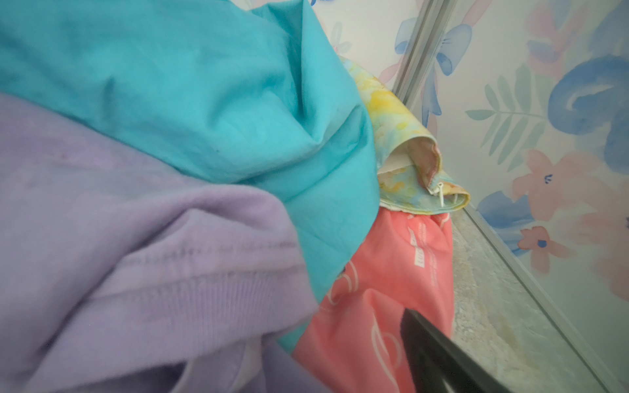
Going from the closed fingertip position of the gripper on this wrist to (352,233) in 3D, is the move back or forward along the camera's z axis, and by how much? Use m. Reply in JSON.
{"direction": "forward", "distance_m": 0.045}

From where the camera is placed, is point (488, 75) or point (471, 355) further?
point (488, 75)

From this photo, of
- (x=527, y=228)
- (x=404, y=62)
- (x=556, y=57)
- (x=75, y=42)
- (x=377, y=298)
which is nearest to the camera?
(x=75, y=42)

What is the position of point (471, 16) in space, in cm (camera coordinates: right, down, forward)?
(24.4, -23.7, 31.0)

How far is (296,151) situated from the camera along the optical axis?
103 millimetres

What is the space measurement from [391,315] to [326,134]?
101mm

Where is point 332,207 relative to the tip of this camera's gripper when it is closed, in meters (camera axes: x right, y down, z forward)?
(0.022, -0.044, 0.041)

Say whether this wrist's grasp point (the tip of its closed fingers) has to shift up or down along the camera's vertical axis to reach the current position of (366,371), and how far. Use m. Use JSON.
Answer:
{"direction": "down", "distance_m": 0.030}

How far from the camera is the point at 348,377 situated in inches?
4.21

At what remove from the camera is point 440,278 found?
0.429 ft

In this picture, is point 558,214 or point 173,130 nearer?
point 173,130

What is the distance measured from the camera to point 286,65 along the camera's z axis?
0.128 meters

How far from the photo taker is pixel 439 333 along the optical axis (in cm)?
7.5

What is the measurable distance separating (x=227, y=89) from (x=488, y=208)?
0.365 metres

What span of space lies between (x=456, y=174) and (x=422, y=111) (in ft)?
0.444

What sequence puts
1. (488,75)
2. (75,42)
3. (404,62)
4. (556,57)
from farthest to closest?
(404,62) > (488,75) > (556,57) > (75,42)

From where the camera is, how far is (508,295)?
190 mm

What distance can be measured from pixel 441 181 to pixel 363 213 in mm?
74

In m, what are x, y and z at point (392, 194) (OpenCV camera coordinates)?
(0.076, -0.001, 0.177)

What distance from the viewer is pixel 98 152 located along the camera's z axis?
0.242 ft

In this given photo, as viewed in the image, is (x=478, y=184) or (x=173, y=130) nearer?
(x=173, y=130)

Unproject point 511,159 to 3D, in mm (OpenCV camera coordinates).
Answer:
(262, -43, 270)

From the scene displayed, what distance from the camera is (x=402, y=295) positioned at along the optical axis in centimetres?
13.0

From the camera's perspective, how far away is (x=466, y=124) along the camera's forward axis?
32.8cm

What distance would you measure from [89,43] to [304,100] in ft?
0.288

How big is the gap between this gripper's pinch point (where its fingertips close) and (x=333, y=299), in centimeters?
6.5

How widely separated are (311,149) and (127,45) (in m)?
0.075
